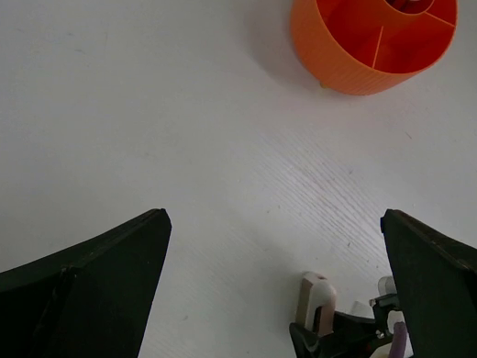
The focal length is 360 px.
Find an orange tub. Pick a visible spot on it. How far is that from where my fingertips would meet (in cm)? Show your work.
Where the fingertips would meet: pixel (275, 216), depth ≈ 14.9 cm
Orange tub: pixel (361, 46), depth ≈ 34.4 cm
Forward = object depth - fingertip depth = 34.4 - 14.9 = 19.5 cm
Right of the fingertips ≈ 7.5 cm
Down from the fingertips ≈ -14.2 cm
Straight-line distance = √(forward² + right² + down²) = √(19.5² + 7.5² + (-14.2)²) = 25.3 cm
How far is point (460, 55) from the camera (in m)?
0.46
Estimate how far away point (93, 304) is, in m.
0.09
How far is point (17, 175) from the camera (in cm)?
31.1
